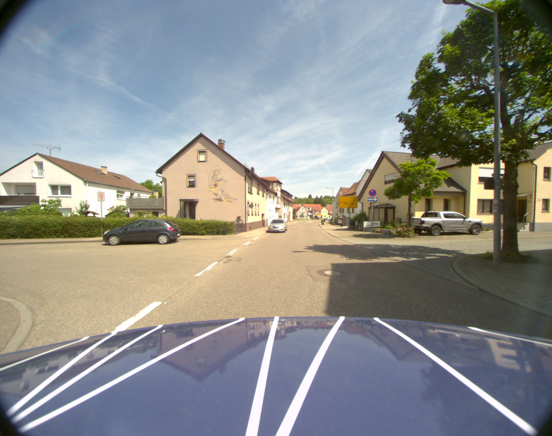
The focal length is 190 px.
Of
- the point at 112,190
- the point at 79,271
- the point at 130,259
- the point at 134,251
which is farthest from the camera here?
the point at 112,190

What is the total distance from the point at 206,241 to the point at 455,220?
18.4m

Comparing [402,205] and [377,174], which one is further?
[377,174]

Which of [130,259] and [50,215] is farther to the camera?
[50,215]

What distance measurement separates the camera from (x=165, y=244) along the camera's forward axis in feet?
36.6

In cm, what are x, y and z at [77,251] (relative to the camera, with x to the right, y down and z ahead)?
(-996, 156, 966)

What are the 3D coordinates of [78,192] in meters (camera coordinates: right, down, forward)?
(-22.25, -3.11, 21.77)

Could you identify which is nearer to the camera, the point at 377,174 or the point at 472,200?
the point at 472,200

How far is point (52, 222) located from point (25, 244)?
5.91 ft

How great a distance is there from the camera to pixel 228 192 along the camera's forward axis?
1891 centimetres

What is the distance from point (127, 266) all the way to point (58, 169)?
25.1 metres

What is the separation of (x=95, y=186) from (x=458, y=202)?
38.8 m

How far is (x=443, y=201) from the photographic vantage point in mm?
17457

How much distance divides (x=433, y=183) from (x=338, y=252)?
9.28m

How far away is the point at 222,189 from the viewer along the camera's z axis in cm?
1893

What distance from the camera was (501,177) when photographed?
22.2 ft

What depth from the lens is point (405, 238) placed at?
1344 cm

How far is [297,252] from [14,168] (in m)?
33.4

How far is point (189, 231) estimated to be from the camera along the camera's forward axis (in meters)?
14.7

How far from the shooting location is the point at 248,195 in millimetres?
20105

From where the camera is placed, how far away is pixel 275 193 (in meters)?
38.3

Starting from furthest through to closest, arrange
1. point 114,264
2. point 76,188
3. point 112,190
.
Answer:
point 112,190
point 76,188
point 114,264

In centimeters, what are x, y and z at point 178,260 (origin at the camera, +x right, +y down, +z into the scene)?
(-394, 161, 774)
